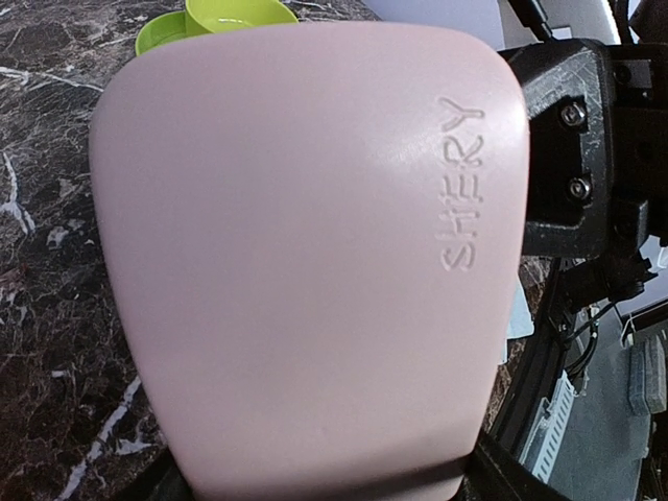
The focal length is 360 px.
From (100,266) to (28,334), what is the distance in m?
0.061

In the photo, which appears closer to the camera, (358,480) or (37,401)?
(358,480)

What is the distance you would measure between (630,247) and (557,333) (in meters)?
0.382

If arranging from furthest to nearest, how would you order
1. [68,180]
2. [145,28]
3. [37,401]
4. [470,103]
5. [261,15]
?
[261,15]
[145,28]
[68,180]
[37,401]
[470,103]

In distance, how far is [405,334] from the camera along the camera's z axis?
5.6 centimetres

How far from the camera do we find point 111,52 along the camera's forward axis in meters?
0.248

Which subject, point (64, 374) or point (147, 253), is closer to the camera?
point (147, 253)

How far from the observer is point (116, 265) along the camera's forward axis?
0.167ft

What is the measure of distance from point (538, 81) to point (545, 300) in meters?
0.436

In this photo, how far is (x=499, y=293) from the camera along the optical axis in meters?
0.055

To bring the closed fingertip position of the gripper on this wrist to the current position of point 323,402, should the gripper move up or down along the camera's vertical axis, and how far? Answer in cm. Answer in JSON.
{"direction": "up", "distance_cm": 2.8}

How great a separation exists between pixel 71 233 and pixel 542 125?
9.47 inches

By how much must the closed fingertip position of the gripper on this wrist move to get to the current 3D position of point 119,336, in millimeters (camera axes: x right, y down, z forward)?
(-119, -6, 84)

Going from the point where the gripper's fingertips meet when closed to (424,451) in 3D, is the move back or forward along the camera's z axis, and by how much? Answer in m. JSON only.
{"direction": "back", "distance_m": 0.028}

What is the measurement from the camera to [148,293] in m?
0.052

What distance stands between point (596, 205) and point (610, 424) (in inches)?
22.26

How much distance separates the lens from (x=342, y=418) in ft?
0.196

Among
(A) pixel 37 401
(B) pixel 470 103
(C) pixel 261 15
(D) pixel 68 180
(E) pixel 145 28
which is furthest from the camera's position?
(C) pixel 261 15

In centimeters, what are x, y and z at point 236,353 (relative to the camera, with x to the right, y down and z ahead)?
(-1.4, 1.6, 5.6)

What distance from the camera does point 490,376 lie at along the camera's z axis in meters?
0.061

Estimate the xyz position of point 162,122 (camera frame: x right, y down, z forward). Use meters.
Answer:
(-0.023, -0.018, 0.045)

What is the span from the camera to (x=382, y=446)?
63 mm

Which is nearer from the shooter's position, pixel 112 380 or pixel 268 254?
pixel 268 254

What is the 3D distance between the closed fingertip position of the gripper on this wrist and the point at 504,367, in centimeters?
29.8

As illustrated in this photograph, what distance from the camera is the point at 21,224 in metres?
0.166

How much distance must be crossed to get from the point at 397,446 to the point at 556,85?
3.78 inches

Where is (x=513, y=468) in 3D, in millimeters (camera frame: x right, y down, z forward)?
(44, 50, 65)
